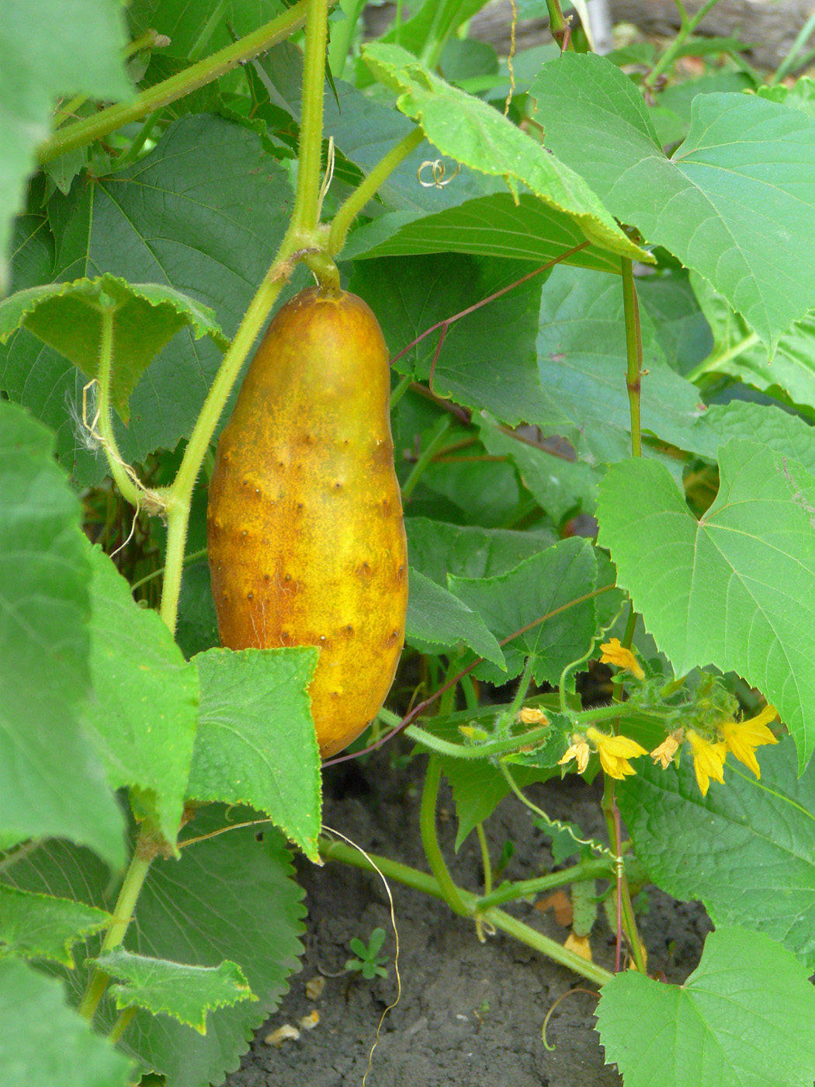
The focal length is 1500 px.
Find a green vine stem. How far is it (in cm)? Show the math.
Position in the image: (206, 431)
Edges: (161, 616), (285, 238)
Span in the image = sqrt((285 - 161)**2 + (616 - 238)**2) = 398 px
Physical span ~ 12.7 cm
Distance from the camera = focal length * physical span / span in the image = 1500 * 12.7 / 398 = 47.9 cm
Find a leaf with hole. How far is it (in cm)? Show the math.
Position in the image: (492, 144)
Edges: (364, 49), (649, 260)
Span in the image = sqrt((649 - 364)**2 + (260 - 49)**2) = 355 px
Physical span ~ 10.5 cm
Distance from the camera = focal length * physical span / span in the image = 1500 * 10.5 / 355 = 44.4 cm
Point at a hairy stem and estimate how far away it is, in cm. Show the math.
Position in the image: (469, 904)
Edges: (322, 839), (611, 976)
Span in the image = sqrt((611 - 322)**2 + (976 - 839)**2) = 320 px
Physical span ~ 14.6 cm
Distance from the camera = focal length * physical span / span in the image = 1500 * 14.6 / 320 = 68.4 cm
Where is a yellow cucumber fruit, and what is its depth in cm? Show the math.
Position in the image: (314, 510)
Edges: (304, 291), (324, 755)
Span in the image = sqrt((324 - 304)**2 + (755 - 291)**2) = 464 px
Physical span ~ 15.4 cm
Distance from the camera = focal length * physical span / span in the image = 1500 * 15.4 / 464 = 49.8 cm
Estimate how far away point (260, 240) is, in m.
0.623
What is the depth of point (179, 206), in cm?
63.4
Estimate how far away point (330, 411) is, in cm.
49.3
